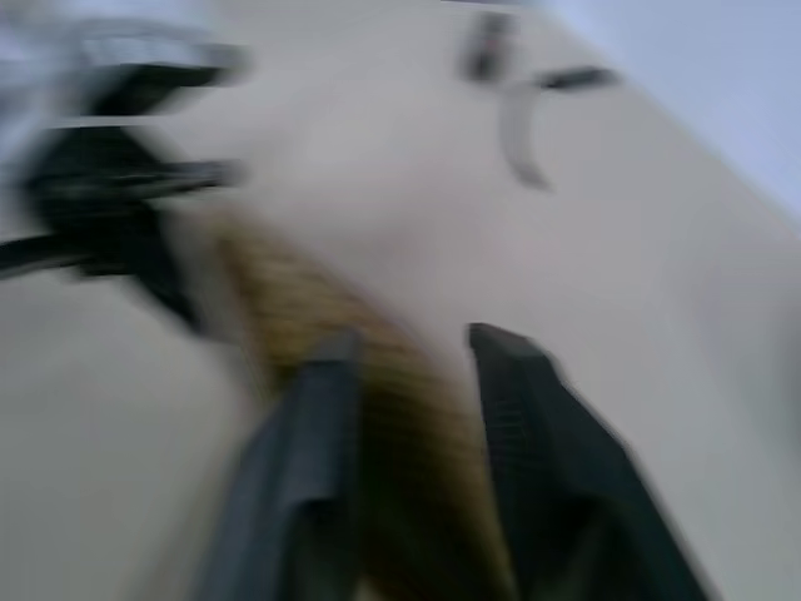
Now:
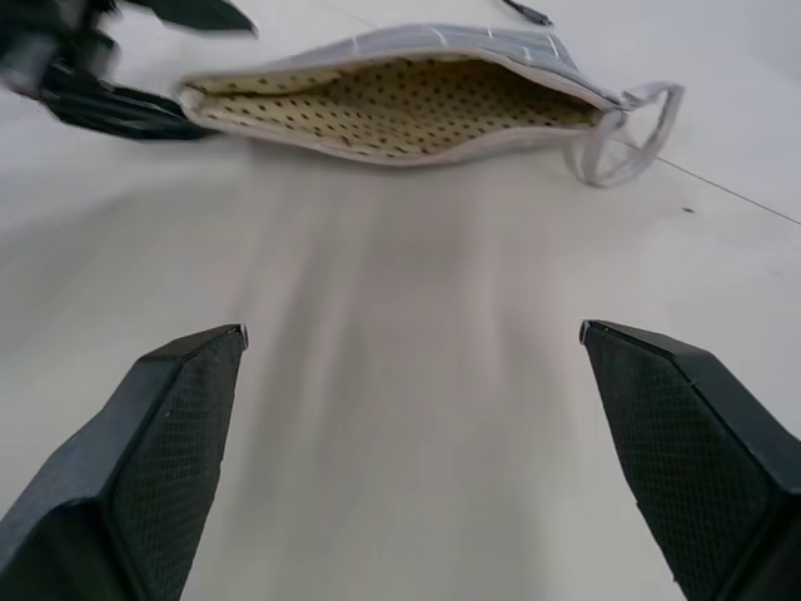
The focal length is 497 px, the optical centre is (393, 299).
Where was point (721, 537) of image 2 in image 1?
on the gripper
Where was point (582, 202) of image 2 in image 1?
hidden
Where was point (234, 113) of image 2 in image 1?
moved
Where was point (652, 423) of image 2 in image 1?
on the gripper
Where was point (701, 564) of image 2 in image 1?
on the gripper
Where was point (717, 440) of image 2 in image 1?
on the gripper
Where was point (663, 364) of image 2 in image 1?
on the gripper
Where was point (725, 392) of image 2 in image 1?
on the gripper
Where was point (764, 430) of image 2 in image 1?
on the gripper
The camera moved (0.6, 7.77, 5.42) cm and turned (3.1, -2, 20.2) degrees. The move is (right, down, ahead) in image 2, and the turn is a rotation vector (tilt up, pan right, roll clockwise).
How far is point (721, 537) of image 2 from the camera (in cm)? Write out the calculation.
Same point in image 1: it moves with the camera, so can't triangulate
Estimated depth: about 6.2 cm
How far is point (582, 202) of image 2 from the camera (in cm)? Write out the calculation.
Same point in image 1: hidden, so can't triangulate
Estimated depth: about 25.1 cm
